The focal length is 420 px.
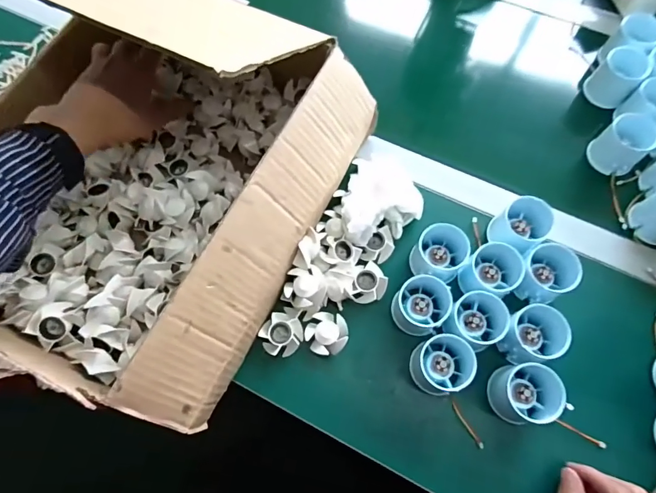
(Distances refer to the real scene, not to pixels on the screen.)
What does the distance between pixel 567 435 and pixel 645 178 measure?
12.70 inches

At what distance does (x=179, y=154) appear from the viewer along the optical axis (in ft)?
1.679

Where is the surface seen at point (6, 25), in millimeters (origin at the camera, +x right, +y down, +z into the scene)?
(-512, -351, 672)

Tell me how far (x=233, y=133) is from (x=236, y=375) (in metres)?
0.274

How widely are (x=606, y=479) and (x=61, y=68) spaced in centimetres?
67.3

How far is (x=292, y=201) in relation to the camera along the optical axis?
1.372 ft

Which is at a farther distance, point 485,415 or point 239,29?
point 239,29

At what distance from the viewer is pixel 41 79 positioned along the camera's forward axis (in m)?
0.456

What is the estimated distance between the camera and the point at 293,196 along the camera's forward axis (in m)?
0.419

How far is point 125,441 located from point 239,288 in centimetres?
51.4

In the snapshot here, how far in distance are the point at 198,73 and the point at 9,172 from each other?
0.893 ft

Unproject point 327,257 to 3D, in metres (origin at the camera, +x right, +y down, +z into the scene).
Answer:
(-0.001, 0.012, 0.454)

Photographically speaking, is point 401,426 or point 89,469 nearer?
point 401,426

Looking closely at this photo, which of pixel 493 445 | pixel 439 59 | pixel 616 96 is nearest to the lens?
pixel 493 445

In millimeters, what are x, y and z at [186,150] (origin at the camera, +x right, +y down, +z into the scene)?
(-172, -116, 513)

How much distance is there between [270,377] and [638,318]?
411mm

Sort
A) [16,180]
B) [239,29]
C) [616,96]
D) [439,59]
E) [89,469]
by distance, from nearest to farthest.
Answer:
[16,180], [239,29], [616,96], [89,469], [439,59]

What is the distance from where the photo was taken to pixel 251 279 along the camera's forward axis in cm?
39.4

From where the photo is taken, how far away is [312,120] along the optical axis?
0.423m

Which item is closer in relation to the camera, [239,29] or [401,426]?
[401,426]

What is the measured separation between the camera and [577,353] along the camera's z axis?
0.493 m

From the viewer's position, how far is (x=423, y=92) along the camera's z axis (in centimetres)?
97.4

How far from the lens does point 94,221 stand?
47.9cm
